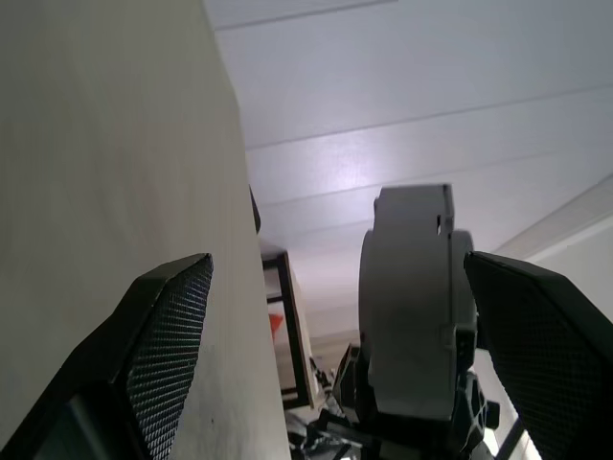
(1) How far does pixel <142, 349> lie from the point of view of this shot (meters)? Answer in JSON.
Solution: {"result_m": 0.064}
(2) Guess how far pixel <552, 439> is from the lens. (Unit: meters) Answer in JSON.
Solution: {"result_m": 0.068}
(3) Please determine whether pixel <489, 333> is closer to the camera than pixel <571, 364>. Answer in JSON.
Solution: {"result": false}
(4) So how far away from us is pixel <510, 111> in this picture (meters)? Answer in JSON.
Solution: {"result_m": 0.859}
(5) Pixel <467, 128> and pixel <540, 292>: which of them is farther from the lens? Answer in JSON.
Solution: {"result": "pixel <467, 128>"}
